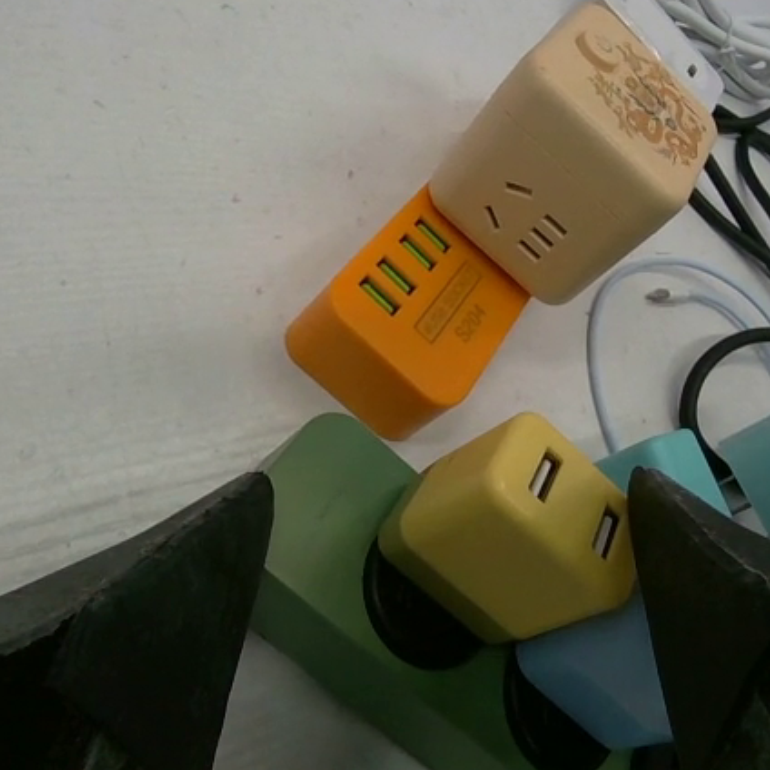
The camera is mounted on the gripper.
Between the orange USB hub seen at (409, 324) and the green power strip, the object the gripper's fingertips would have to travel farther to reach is the orange USB hub.
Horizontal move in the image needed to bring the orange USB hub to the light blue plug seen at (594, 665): right.
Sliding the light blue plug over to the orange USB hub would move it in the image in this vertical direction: up.
